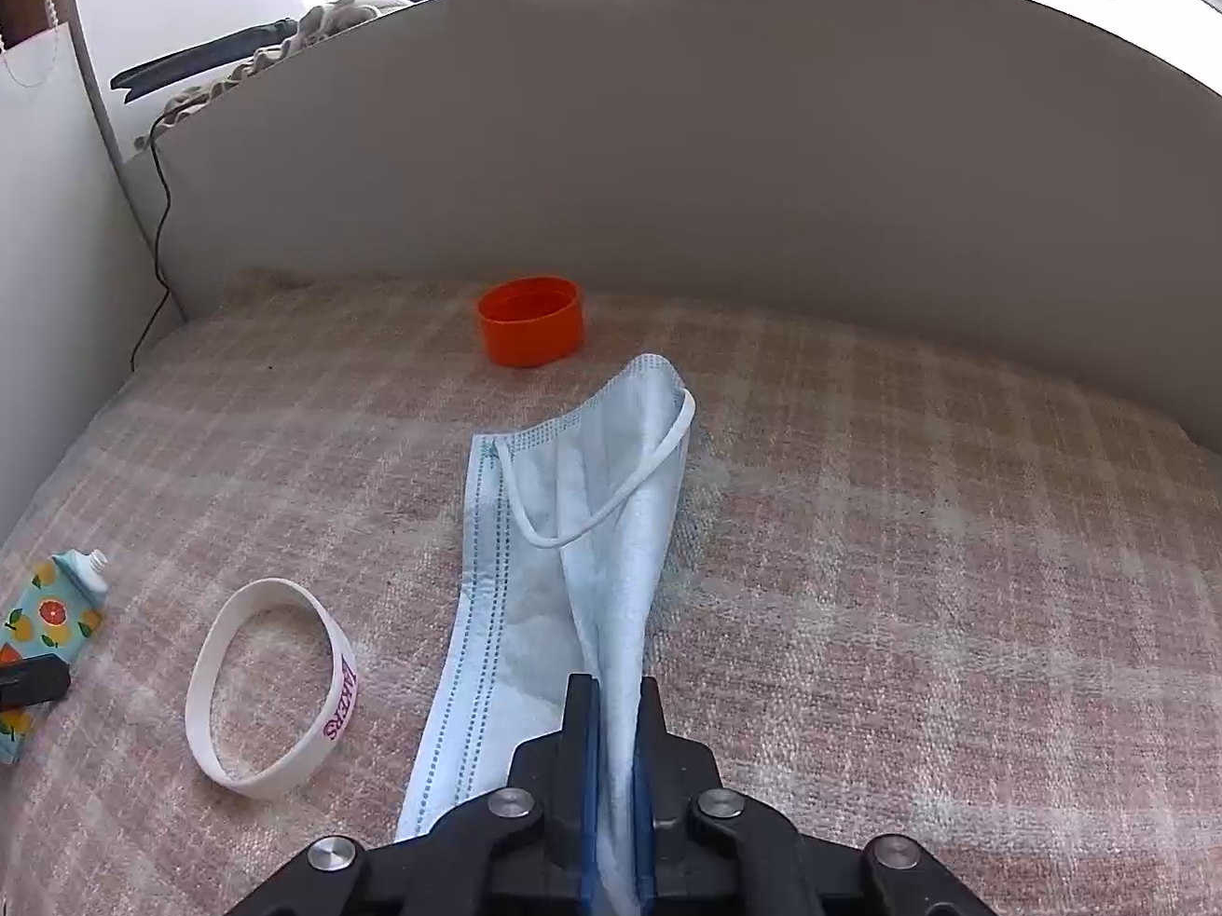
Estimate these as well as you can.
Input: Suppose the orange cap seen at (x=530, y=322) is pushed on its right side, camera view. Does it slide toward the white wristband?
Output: Yes
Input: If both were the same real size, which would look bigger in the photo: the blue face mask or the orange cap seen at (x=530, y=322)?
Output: The blue face mask
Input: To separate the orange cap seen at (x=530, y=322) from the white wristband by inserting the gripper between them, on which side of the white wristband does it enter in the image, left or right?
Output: Right
